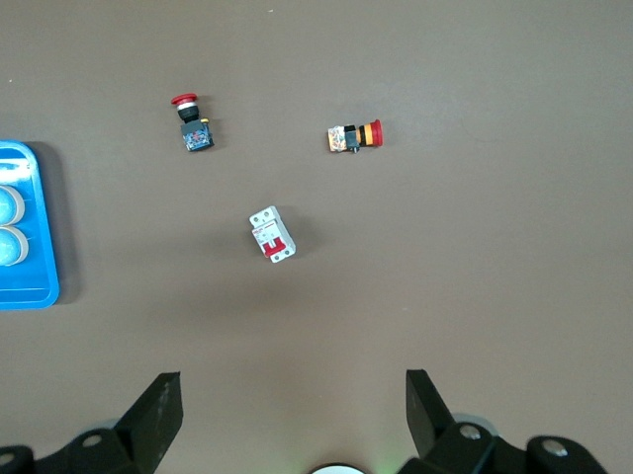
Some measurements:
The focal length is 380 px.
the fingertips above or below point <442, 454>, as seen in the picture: Above.
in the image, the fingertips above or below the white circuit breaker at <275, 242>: Below.
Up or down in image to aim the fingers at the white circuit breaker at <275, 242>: Up.
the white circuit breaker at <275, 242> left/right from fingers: 4.6 cm to the left.
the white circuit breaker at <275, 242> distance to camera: 53.9 cm.
